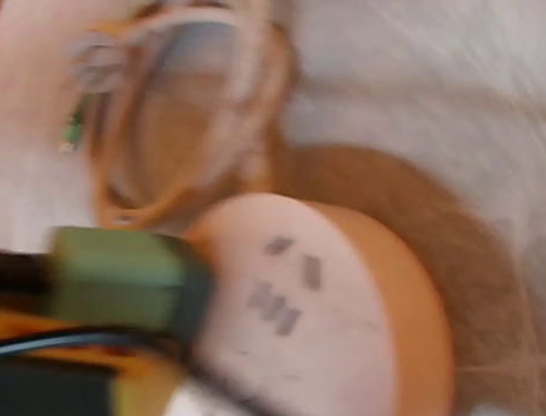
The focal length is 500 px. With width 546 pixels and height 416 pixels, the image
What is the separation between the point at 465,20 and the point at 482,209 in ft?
0.19

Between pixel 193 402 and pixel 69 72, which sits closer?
pixel 193 402

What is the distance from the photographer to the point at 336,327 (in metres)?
0.11

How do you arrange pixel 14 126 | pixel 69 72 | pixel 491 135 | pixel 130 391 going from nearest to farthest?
pixel 130 391 < pixel 491 135 < pixel 69 72 < pixel 14 126

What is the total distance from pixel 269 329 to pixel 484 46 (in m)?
0.10

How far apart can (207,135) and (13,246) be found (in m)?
0.22

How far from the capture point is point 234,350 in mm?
136

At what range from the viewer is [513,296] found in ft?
0.39

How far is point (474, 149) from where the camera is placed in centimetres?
13.1

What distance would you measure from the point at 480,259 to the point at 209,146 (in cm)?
11.0

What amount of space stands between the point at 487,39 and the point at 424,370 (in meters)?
0.10

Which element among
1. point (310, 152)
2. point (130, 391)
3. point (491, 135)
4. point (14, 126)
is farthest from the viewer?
point (14, 126)

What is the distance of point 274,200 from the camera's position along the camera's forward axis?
134mm

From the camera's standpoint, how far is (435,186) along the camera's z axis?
0.14 m

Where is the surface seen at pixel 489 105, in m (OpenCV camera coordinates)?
(0.061, -0.031, 0.129)

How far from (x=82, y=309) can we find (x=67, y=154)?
0.617ft

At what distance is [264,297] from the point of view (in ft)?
0.43

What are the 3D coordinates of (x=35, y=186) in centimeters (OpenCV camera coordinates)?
(-16.1, -2.0, 31.2)

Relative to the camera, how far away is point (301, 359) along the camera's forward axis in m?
0.12

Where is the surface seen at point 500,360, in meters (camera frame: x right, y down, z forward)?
(0.063, 0.039, 0.120)

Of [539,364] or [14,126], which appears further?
[14,126]

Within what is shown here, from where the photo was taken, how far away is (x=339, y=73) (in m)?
0.16

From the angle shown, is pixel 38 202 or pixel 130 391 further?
pixel 38 202
